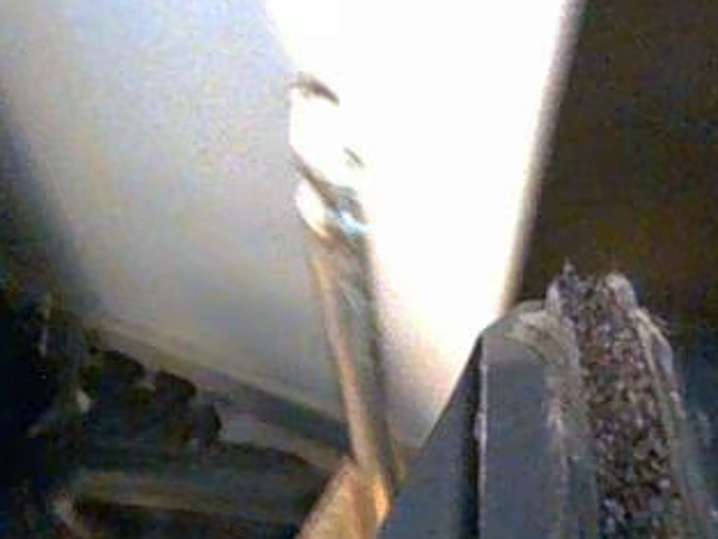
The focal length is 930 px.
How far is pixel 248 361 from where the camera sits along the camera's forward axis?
2.743ft

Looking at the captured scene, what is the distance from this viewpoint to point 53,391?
922 millimetres

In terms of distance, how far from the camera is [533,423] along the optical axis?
0.252 feet

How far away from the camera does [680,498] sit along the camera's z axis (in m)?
0.069

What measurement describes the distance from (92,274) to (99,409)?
0.117 meters

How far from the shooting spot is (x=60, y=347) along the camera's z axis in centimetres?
91.7

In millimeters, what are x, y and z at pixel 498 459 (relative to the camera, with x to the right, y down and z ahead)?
(11, 15, 74)

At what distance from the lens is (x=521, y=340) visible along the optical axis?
3.42 inches

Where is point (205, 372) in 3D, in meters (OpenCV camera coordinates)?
(-0.135, 0.092, 0.867)

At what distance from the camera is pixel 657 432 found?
0.074 metres

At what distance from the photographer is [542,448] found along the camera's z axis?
0.243 feet

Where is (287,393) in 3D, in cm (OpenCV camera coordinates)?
(-5.9, 10.7, 82.8)

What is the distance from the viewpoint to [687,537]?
66 mm
